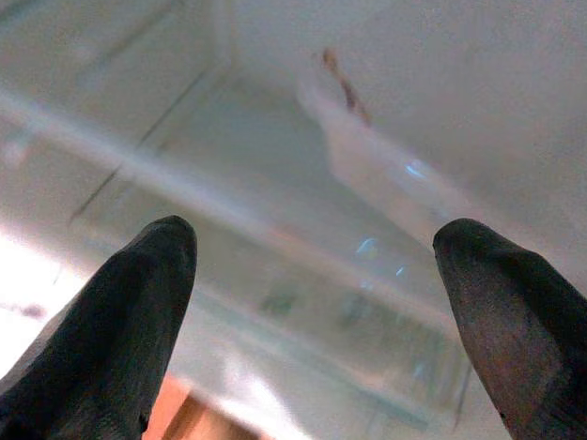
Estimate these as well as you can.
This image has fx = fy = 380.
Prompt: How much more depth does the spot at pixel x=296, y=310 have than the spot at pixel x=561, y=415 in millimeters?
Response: 281 mm

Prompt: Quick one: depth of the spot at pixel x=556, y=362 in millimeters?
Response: 61 mm

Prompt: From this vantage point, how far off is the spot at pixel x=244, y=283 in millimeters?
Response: 352 mm

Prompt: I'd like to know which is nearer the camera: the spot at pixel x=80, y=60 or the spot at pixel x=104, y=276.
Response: the spot at pixel x=104, y=276

